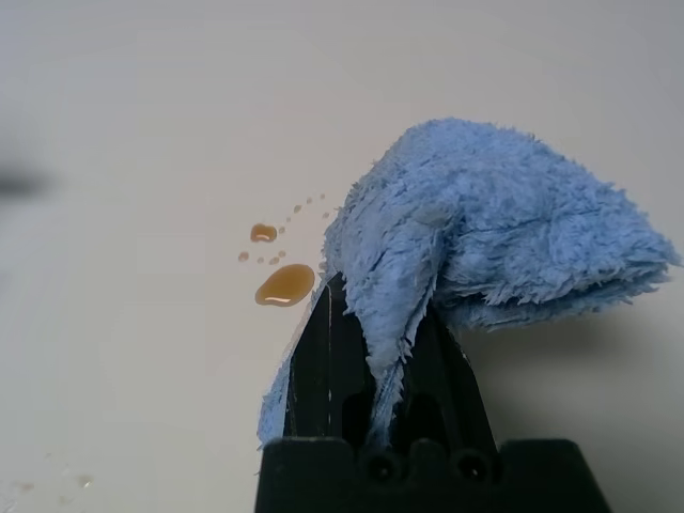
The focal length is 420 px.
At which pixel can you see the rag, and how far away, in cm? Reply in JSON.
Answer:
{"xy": [502, 230], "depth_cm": 9.5}

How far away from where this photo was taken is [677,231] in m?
0.183

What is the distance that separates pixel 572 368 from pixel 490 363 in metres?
0.031

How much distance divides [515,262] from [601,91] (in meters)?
0.208

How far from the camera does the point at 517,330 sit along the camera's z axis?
0.587ft

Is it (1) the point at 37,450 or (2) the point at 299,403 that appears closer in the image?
(2) the point at 299,403

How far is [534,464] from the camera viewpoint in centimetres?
6.0

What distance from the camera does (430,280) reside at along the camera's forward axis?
0.309ft

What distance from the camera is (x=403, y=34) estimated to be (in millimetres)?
324

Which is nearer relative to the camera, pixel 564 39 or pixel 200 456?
pixel 200 456

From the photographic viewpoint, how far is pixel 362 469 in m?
0.060

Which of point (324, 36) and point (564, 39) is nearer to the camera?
point (564, 39)

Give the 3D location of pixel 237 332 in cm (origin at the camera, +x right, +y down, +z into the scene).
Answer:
(-4.9, 3.8, 20.9)

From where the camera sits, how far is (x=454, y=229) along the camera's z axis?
9.4cm

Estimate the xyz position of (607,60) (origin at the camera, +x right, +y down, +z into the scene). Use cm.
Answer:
(16.6, -12.0, 25.5)

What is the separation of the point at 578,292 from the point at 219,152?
0.254 m

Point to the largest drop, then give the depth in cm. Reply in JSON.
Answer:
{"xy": [284, 284], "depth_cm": 21.9}

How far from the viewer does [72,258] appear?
27.1 cm

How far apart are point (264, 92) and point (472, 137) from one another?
253 mm
